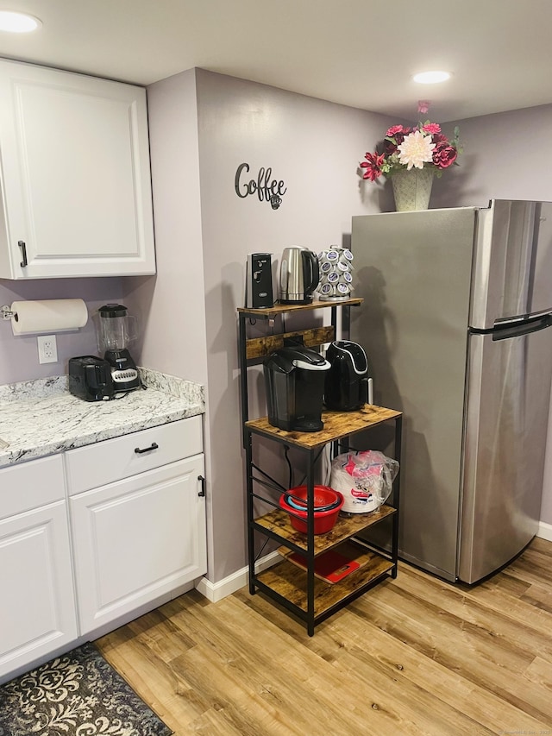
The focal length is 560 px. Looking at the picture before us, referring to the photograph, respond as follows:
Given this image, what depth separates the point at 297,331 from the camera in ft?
8.61

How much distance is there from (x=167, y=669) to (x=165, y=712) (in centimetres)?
20

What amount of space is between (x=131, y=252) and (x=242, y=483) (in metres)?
1.11

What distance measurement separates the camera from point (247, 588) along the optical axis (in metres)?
2.58

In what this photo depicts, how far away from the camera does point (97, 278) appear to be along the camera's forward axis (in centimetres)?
259

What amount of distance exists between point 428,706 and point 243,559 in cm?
98

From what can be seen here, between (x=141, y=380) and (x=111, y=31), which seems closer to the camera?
(x=111, y=31)

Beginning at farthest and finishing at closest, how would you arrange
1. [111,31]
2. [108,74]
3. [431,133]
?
[431,133], [108,74], [111,31]

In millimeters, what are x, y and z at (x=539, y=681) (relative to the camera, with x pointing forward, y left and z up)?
(2014, -943, -1120)

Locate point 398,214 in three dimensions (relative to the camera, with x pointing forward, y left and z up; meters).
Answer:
(2.52, -0.55, 0.69)

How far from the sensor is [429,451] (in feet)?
8.41

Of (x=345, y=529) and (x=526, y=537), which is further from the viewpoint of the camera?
(x=526, y=537)

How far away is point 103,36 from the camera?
5.77 ft

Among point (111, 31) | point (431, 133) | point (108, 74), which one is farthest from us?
point (431, 133)

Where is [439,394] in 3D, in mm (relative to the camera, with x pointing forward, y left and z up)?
(2488, -723, -118)

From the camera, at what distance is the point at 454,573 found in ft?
8.40

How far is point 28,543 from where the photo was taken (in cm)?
189

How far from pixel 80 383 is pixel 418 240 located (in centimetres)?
158

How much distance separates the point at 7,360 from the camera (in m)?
2.37

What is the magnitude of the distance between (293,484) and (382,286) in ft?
3.39

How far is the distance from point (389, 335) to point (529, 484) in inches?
40.7

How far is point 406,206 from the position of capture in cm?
273
